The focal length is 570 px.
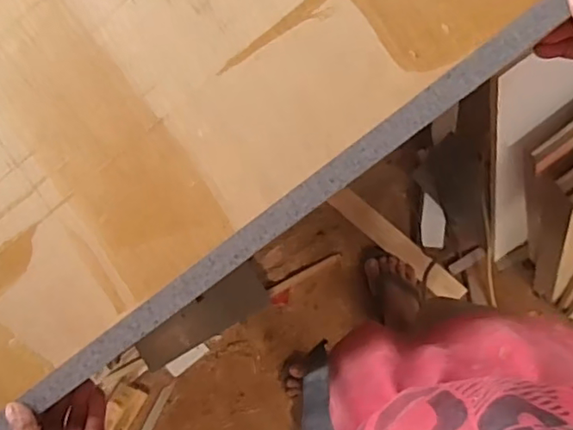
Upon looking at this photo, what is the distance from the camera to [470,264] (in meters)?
1.248

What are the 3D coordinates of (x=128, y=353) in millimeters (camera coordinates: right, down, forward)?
(-352, 309, 1235)

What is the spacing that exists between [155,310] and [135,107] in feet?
0.542

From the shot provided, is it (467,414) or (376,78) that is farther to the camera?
(376,78)

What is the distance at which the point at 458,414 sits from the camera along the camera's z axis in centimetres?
33.5

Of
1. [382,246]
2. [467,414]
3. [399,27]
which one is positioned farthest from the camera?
[382,246]

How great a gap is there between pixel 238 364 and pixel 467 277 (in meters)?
0.533

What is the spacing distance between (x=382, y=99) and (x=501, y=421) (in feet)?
0.785

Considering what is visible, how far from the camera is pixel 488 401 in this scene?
338 millimetres

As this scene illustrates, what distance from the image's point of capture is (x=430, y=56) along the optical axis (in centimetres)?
43.3

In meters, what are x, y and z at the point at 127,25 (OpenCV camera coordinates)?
(-0.128, -0.151, 0.453)

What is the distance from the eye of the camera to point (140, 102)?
45.3cm

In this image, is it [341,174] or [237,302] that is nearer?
[341,174]

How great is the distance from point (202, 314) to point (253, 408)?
0.246m

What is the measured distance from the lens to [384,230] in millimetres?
1222

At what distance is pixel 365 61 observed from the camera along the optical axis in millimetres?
437

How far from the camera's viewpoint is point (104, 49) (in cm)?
45.5

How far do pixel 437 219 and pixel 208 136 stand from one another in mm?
833

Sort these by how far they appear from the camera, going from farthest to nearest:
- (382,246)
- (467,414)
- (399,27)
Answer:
(382,246) → (399,27) → (467,414)

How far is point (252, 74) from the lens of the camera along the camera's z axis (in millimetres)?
446

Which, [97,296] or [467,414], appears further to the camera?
[97,296]

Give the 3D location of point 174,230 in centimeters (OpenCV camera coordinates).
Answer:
(-9.1, 1.3, 45.5)

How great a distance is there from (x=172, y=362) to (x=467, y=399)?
3.312ft
